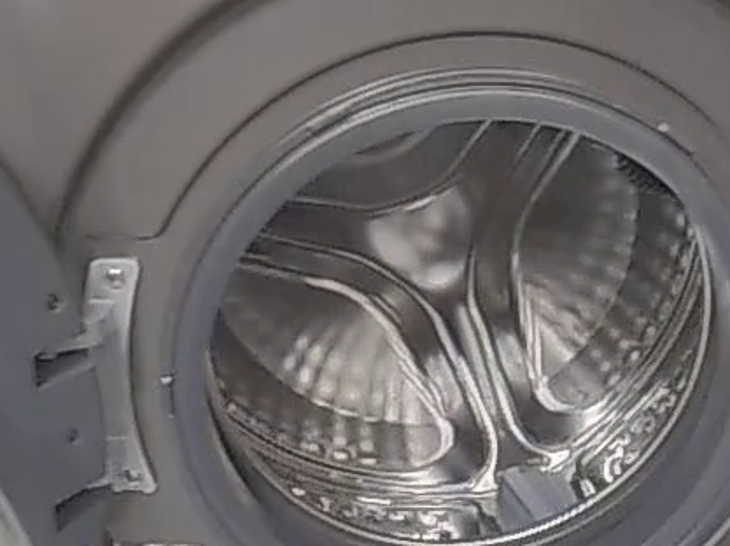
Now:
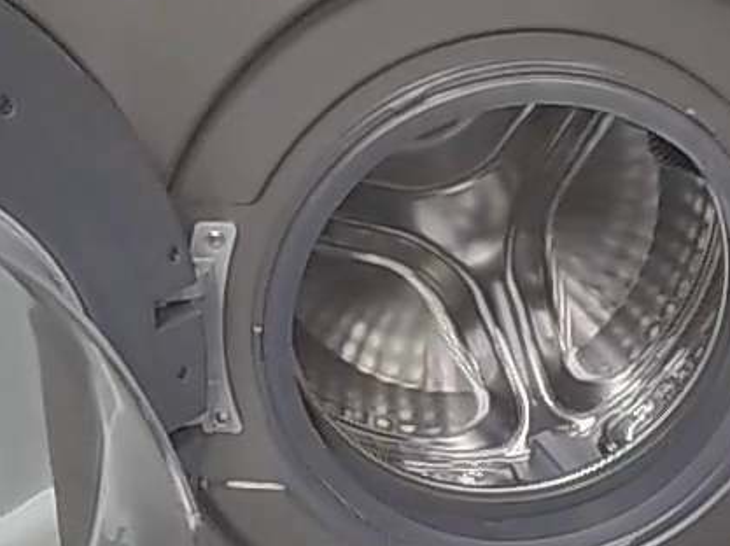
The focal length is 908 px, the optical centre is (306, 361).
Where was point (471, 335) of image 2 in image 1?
[431, 362]
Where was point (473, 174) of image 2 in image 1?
[432, 189]
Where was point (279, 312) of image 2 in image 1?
[189, 360]
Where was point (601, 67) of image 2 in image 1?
[560, 76]
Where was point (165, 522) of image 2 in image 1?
out of view
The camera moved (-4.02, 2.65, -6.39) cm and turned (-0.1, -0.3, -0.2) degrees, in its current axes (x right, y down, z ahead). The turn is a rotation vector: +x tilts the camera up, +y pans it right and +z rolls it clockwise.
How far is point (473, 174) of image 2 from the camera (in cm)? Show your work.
Same point in image 1: (432, 189)
Lens distortion: small
With the camera's turn undone = (432, 189) rotated by (0.1, 0.3, 0.2) degrees = (437, 188)
Disparity in x = 437 - 473 = -36 px
Pixels from centre = 437 - 306 = 131 px
Depth = (focal length · move right - pixels from centre · move ahead) / disparity = (908 · (-4.02) - 131 · (-6.39)) / (-36) = (-3650.16 - (-837.09)) / (-36) = -2813.07 / (-36) = 78.1 cm
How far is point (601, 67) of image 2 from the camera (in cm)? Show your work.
Same point in image 1: (560, 76)
Lens distortion: too large to triangulate
Estimated depth ≈ 46.6 cm
